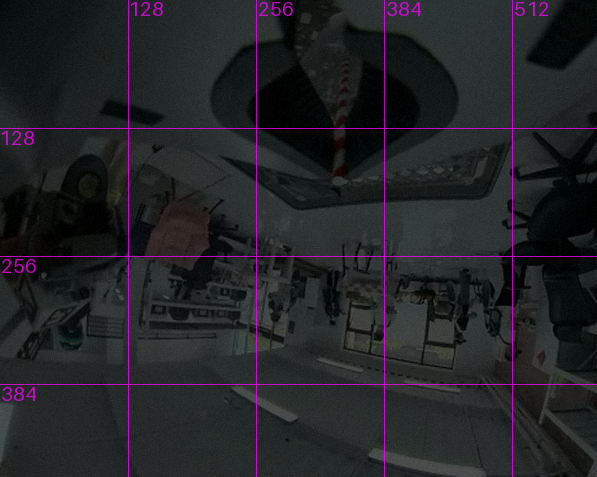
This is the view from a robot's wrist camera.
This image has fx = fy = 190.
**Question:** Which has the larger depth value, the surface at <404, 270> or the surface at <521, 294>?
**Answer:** the surface at <404, 270>

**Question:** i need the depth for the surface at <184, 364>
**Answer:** 10.6 ft

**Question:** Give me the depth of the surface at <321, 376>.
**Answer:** 11.9 ft

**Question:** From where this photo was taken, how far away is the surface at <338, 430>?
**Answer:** 6.1 ft

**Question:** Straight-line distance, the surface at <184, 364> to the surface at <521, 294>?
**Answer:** 19.6 ft

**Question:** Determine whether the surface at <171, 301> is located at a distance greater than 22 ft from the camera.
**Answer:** no

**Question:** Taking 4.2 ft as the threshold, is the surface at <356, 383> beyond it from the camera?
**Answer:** yes

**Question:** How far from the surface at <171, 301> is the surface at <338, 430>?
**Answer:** 10.4 ft

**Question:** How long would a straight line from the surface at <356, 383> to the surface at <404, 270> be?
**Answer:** 8.9 ft

